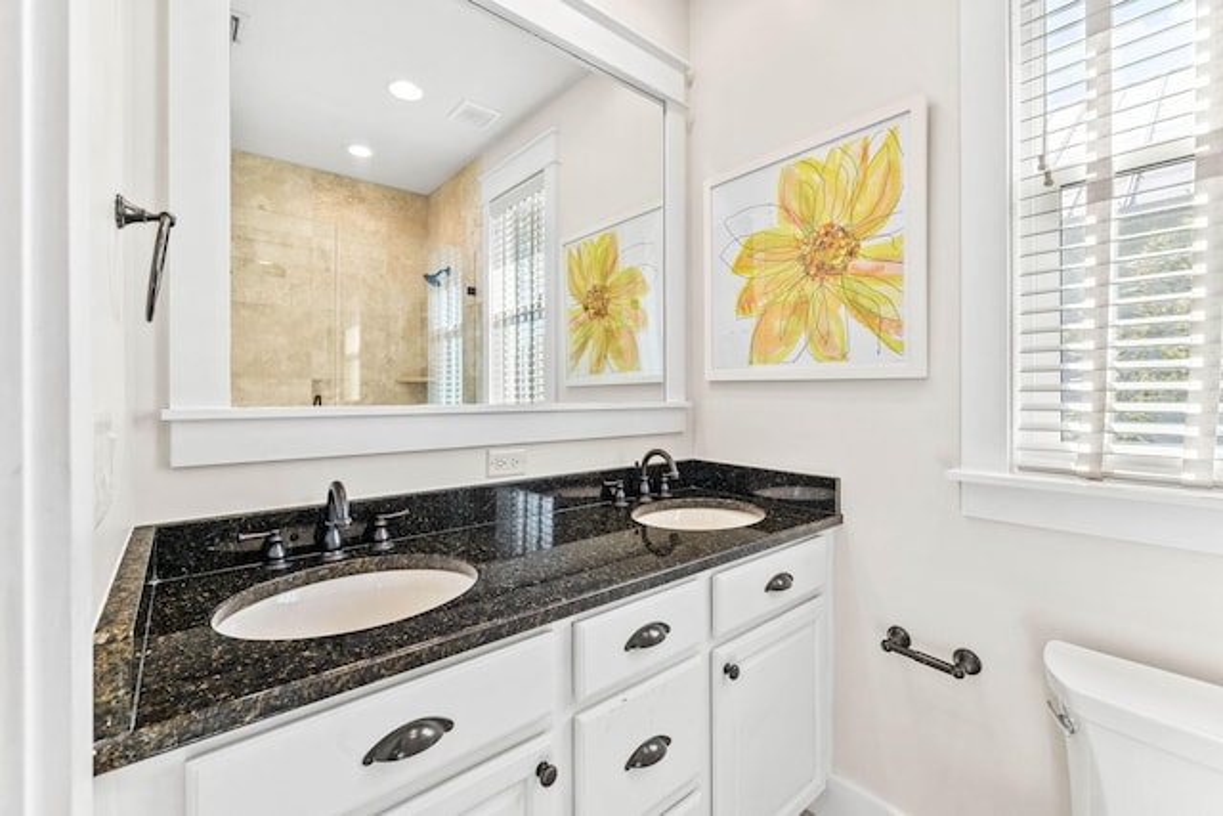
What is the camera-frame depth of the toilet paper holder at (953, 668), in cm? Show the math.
Edge pixels: (885, 634), (981, 671)
Real span across the line of sight ≈ 25.2 cm
Span in pixels = √((981 − 885)² + (671 − 634)²) = 103 px
Focal length ≈ 560 px
Distance = focal length × real span / span in pixels = 560 × 25.2 / 103 = 137.0 cm
